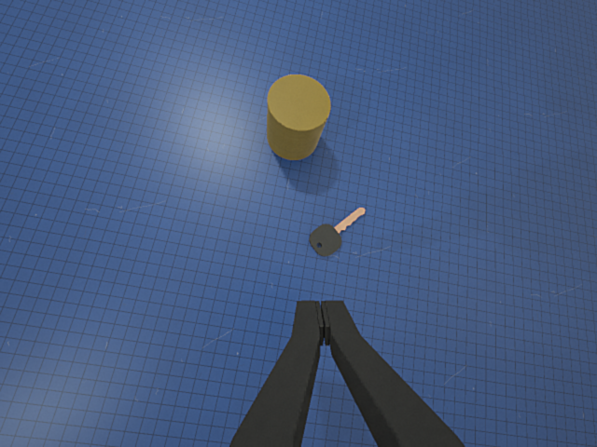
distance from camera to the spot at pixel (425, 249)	20.3 centimeters
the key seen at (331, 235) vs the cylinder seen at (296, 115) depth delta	2.8 centimeters
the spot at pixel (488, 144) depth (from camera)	23.3 centimeters
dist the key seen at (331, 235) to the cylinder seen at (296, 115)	8.9 centimeters
